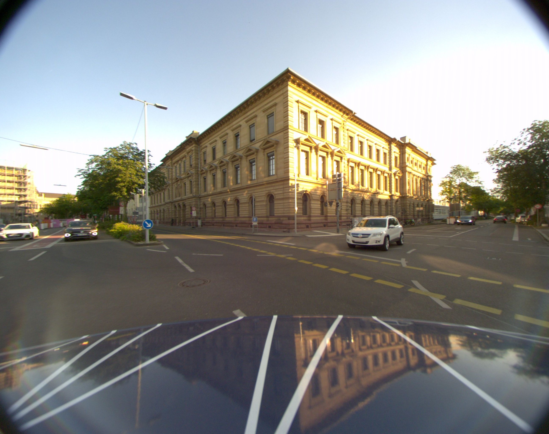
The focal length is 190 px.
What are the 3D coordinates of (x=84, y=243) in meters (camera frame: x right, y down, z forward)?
(-13.98, 1.75, 14.11)

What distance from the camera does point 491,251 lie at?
9.32 metres

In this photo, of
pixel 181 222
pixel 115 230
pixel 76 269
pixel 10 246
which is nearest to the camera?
pixel 76 269

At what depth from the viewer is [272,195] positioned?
22514 millimetres

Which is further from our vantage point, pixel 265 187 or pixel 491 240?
pixel 265 187

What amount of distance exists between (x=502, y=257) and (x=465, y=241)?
579cm

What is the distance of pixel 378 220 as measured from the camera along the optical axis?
10.5 meters

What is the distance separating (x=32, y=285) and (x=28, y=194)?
305 ft

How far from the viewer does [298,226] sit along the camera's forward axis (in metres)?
20.6

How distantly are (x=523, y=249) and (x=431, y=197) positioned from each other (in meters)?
50.0

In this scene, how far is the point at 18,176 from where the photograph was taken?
6076cm

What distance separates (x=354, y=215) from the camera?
2920cm

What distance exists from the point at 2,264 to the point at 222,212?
75.1 feet

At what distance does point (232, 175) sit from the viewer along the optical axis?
92.1 feet

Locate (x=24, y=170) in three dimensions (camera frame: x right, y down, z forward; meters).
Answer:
(-79.80, -15.42, 61.24)

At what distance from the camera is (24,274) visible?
6103 millimetres

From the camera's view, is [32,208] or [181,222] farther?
[32,208]

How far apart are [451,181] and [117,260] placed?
223 feet

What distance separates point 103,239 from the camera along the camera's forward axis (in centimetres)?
1607

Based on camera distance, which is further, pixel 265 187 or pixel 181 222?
pixel 181 222

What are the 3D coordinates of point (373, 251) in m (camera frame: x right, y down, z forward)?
(4.78, 1.58, 9.38)

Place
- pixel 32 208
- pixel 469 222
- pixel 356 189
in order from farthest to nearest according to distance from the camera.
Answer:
pixel 32 208, pixel 469 222, pixel 356 189

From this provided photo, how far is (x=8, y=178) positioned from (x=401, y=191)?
110117 millimetres
